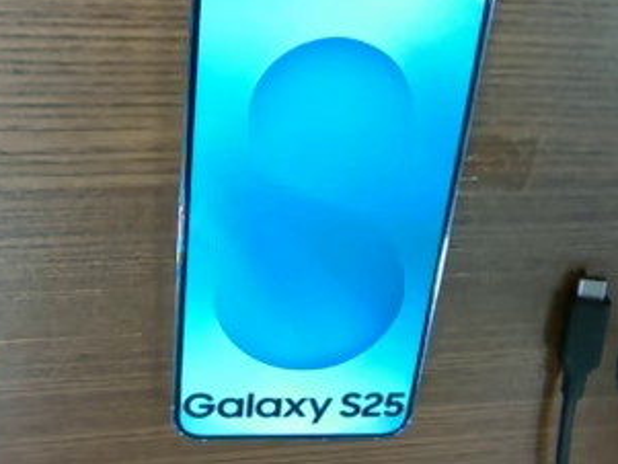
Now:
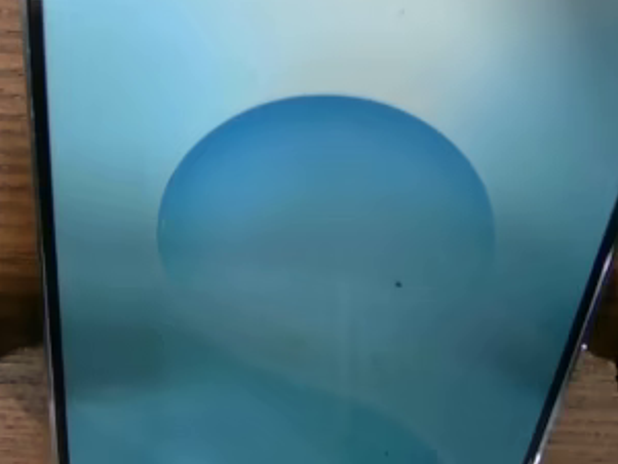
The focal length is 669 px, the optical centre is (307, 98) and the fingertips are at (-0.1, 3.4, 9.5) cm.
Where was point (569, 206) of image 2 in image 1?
[446, 91]
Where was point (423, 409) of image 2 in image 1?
[385, 220]
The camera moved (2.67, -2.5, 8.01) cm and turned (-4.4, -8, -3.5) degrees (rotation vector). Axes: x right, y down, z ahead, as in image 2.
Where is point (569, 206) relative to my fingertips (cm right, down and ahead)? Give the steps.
Match in image 1: (446, 91)
Lens distortion: small
Corrected for the turn = (446, 91) rotated by (4.4, 8, 3.5) degrees = (549, 50)
Disparity in y = 50 - 206 = -156 px
Pixels from centre = 50 - 98 = -48 px
Depth = (focal length * move down - pixels from centre * move ahead) / disparity = (669 * (-2.5) - (-48) * 8.01) / (-156) = (-1672.5 - (-384.48)) / (-156) = -1288.02 / (-156) = 8.3 cm
Right of the camera = (x - centre x) * depth / focal length = (569 - 307) * 8.3 / 669 = 3.3 cm
Down from the camera = (y - centre y) * depth / focal length = (206 - 98) * 8.3 / 669 = 1.3 cm
From the fingertips = (right, down, depth) - fingertips = (3.3, 1.3, 8.3) - (-0.1, 3.4, 9.5) = (3.4, -2.1, -1.2) cm
Between the fingers? no
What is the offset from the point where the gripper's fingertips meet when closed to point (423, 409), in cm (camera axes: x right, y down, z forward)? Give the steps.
Match in image 1: (385, 220)
Lens distortion: small
Corrected for the turn = (385, 220) rotated by (4.4, 8, 3.5) degrees = (474, 177)
Disparity in y = 177 - 409 = -232 px
Pixels from centre = 177 - 98 = 79 px
Depth = (focal length * move down - pixels from centre * move ahead) / disparity = (669 * (-2.5) - 79 * 8.01) / (-232) = (-1672.5 - 632.79) / (-232) = -2305.29 / (-232) = 9.9 cm
Right of the camera = (x - centre x) * depth / focal length = (423 - 307) * 9.9 / 669 = 1.7 cm
Down from the camera = (y - centre y) * depth / focal length = (409 - 98) * 9.9 / 669 = 4.6 cm
From the fingertips = (right, down, depth) - fingertips = (1.7, 4.6, 9.9) - (-0.1, 3.4, 9.5) = (1.8, 1.2, 0.4) cm
Between the fingers? maybe
